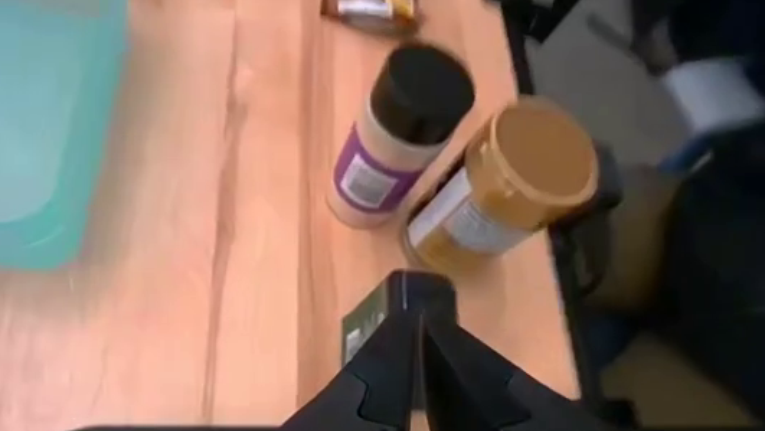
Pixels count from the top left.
The longest side of the tan-lidded round jar at (497, 189) is approximately 4.2 inches.
For the tan-lidded round jar at (497, 189), the width is 2.2 inches.
From the viewpoint of this photo, the black-capped jar at (396, 136) is 8.5 inches away.
Along the camera's viewing axis, the tan-lidded round jar at (497, 189) is 8.2 inches out.
